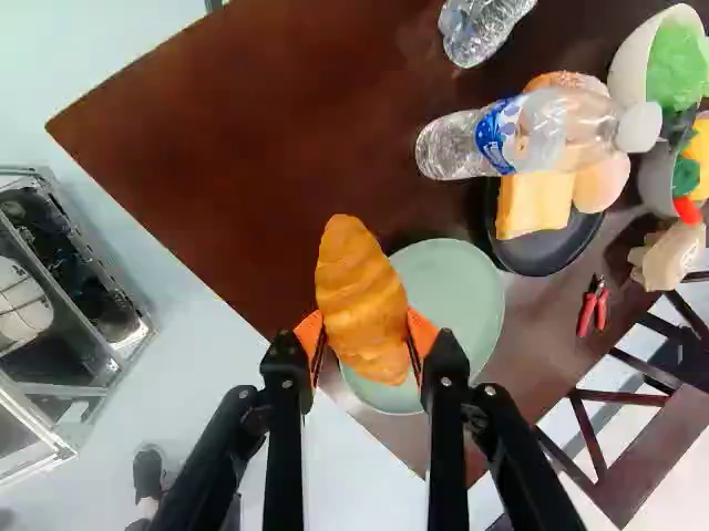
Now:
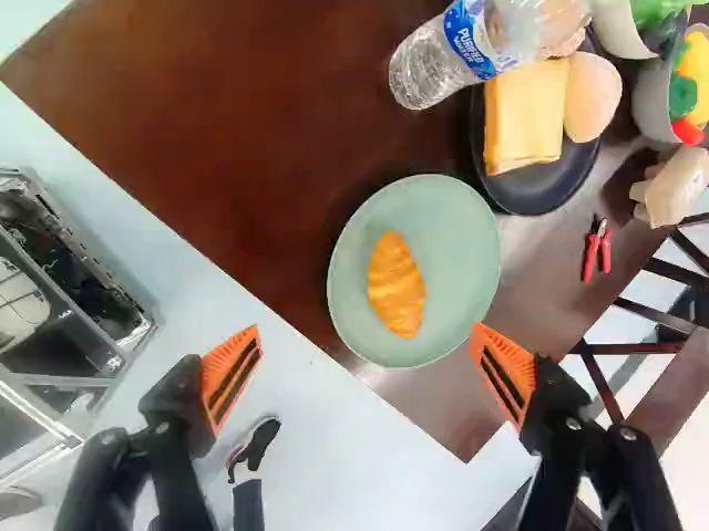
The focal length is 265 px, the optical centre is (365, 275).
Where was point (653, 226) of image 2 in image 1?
[647, 289]
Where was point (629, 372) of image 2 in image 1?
[616, 408]
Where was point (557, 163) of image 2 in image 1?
[563, 230]
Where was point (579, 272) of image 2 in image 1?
[575, 328]
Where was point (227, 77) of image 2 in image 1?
[266, 146]
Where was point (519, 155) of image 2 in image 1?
[527, 227]
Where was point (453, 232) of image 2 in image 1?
[460, 290]
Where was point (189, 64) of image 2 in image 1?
[233, 133]
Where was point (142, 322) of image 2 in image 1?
[140, 327]
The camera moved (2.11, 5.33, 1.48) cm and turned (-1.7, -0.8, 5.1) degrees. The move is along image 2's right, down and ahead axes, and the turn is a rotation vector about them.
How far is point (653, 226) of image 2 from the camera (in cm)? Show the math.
Same point in image 1: (647, 289)
Lens distortion: too large to triangulate
Estimated depth ~ 47.1 cm
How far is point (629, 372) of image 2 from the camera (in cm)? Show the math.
Same point in image 1: (616, 408)
Lens distortion: too large to triangulate
Estimated depth ~ 230.1 cm
